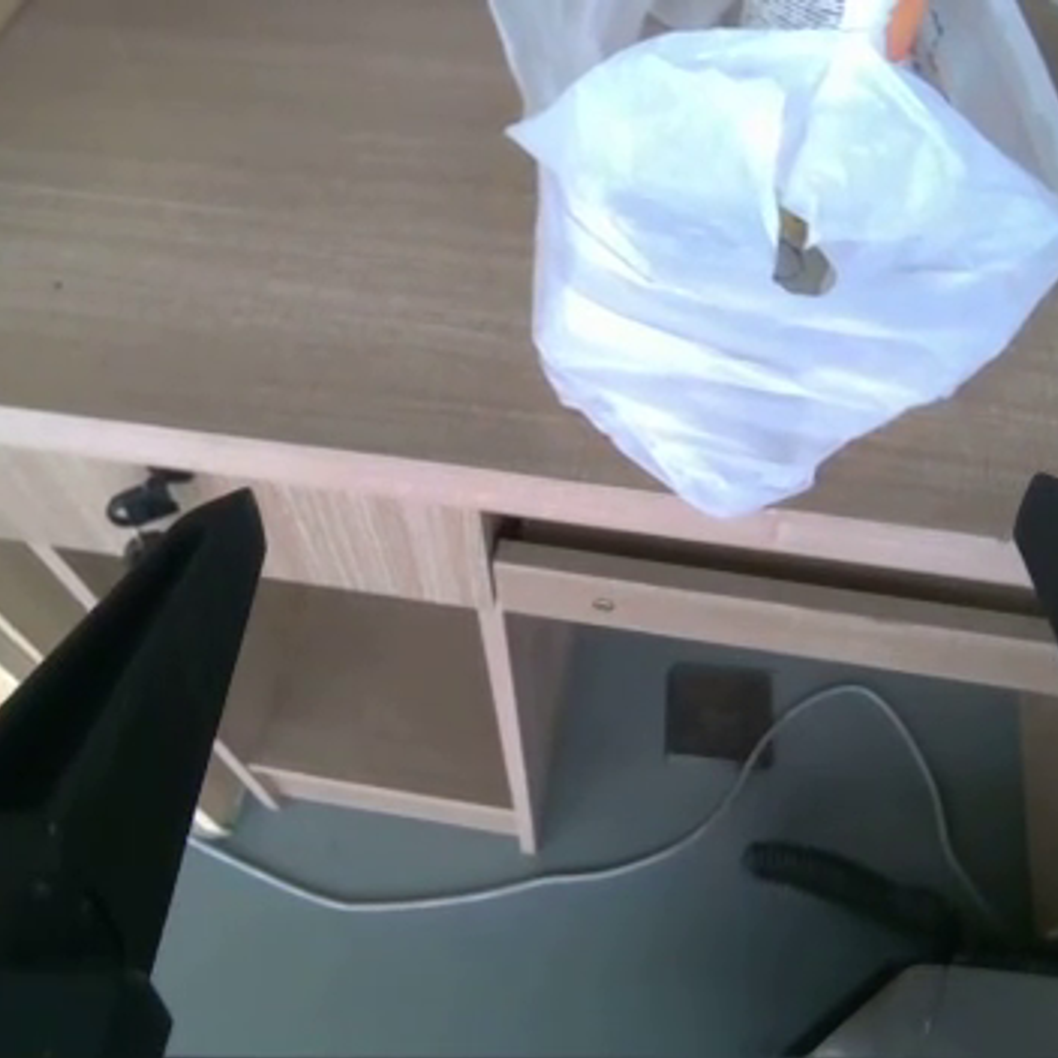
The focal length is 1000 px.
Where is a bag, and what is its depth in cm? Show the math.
Pixel: (740, 347)
Edges: (508, 62), (942, 395)
Size in the image = √((942 − 508)² + (395 − 62)²) = 547 px
Actual size ≈ 18.8 cm
Depth = focal length × actual size ÷ size in the image = 1000 × 18.8 ÷ 547 = 34.4 cm
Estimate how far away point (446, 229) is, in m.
0.440
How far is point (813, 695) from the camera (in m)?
1.044
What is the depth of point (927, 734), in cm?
101.6
